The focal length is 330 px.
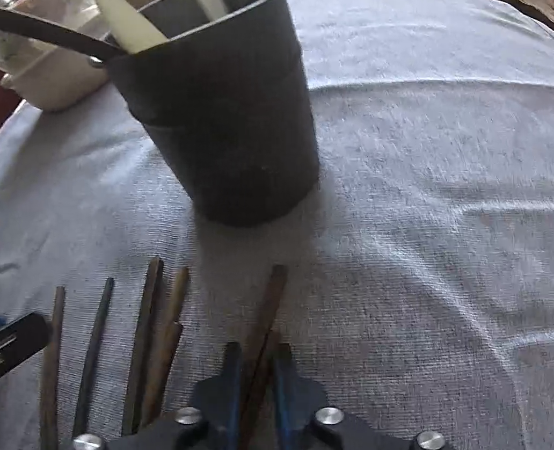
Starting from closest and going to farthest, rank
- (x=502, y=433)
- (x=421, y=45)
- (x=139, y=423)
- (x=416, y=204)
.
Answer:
(x=502, y=433), (x=139, y=423), (x=416, y=204), (x=421, y=45)

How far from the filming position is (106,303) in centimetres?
15.7

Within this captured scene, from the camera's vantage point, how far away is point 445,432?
94 millimetres

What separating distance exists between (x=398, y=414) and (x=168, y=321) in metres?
0.11

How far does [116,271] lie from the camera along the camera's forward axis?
0.547ft

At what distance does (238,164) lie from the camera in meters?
0.13

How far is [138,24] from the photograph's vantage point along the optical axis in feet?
0.27

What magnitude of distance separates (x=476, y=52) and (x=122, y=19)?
0.27 m

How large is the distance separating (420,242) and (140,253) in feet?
0.47

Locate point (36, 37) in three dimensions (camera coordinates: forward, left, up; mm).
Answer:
(67, 69, 59)

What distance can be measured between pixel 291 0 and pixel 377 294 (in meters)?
0.38

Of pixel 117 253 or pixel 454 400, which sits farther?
pixel 117 253

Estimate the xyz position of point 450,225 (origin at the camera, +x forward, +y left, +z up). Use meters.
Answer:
(0.141, -0.082, 0.002)

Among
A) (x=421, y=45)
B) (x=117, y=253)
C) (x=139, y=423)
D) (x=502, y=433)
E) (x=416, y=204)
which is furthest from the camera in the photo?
(x=421, y=45)

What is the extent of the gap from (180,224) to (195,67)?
10.0 centimetres

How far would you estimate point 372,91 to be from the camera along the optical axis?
0.672 feet

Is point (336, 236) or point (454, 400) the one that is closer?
point (454, 400)

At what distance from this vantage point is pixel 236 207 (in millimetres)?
151

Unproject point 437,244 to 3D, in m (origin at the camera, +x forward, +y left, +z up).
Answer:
(0.137, -0.073, -0.007)

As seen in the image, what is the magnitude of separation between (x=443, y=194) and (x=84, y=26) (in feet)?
1.16

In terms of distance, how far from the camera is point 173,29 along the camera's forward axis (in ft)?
0.43

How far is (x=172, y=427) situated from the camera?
0.07 meters

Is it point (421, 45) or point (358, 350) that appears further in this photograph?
point (421, 45)
